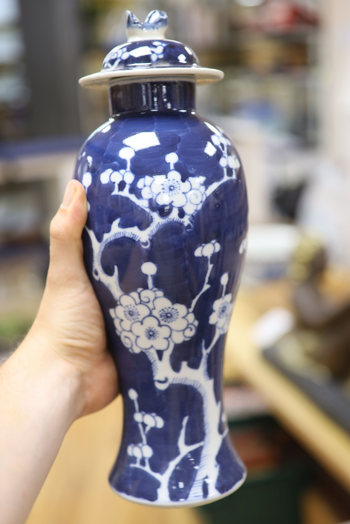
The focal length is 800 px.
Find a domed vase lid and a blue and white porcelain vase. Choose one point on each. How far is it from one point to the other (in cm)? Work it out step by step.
Domed vase lid: pixel (149, 55), depth ≈ 45.8 cm
Blue and white porcelain vase: pixel (163, 267), depth ≈ 45.5 cm
Offset across the image ≈ 12.1 cm
Depth offset = 45.8 − 45.5 = 0.3 cm
Total distance = √(offset across the image² + depth offset²) = √(12.1² + 0.3²) = 12.1 cm
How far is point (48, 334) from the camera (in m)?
0.493
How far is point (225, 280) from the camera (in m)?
0.475
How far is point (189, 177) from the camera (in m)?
0.451
